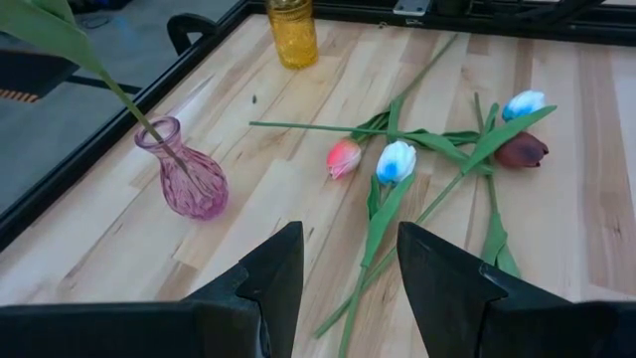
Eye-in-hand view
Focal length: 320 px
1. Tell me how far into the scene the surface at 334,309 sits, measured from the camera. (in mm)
270 mm or so.
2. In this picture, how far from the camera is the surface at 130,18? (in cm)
Looks like 274 cm.
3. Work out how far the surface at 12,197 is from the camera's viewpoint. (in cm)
The depth is 160 cm.
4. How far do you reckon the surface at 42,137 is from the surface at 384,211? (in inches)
About 91 in apart.
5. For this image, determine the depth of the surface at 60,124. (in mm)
The surface at 60,124 sits about 1924 mm away.
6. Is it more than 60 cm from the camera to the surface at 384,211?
no
